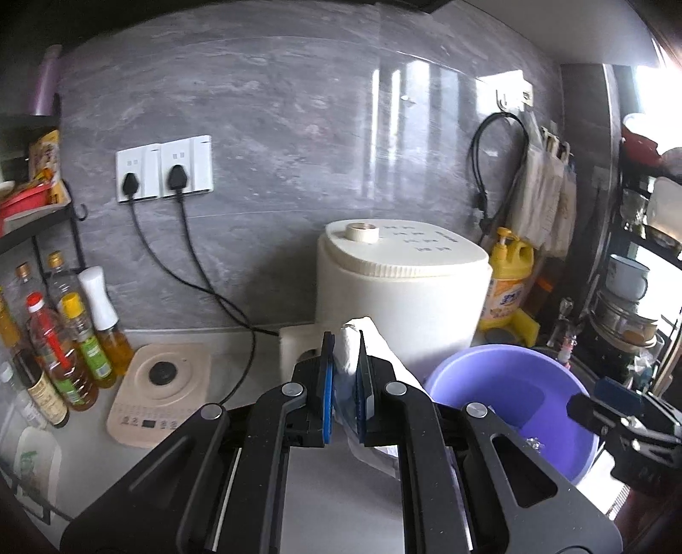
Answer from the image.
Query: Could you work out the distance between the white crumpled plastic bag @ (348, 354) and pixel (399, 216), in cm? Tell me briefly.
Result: Just about 39.1 cm.
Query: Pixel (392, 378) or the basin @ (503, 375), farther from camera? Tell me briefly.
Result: Looks like the basin @ (503, 375).
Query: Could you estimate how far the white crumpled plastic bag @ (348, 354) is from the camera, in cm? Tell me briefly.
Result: About 10.0 cm from the camera.
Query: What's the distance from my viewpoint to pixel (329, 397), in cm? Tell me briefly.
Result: Roughly 8.0 cm.
